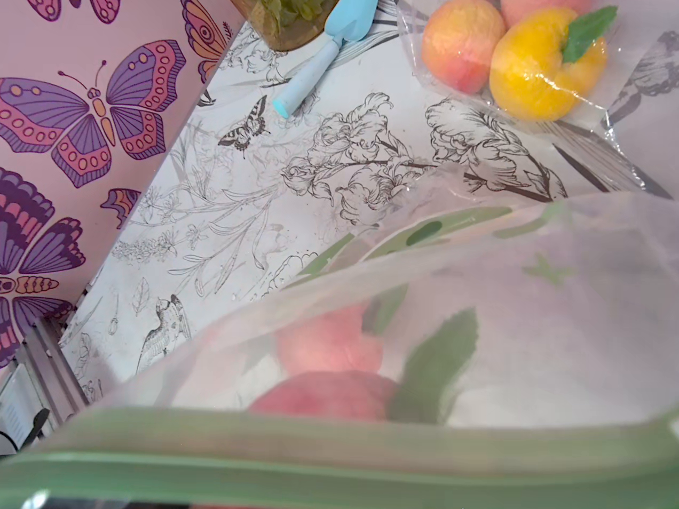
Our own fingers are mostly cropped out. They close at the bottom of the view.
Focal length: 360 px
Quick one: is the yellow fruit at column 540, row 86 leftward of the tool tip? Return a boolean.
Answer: false
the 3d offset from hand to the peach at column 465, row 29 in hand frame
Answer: right by 3.7 inches, up by 4.8 inches, forward by 10.7 inches
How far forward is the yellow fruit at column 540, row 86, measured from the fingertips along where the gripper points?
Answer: 8.7 inches
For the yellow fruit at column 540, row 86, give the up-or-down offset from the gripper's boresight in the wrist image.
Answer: up by 3.4 inches
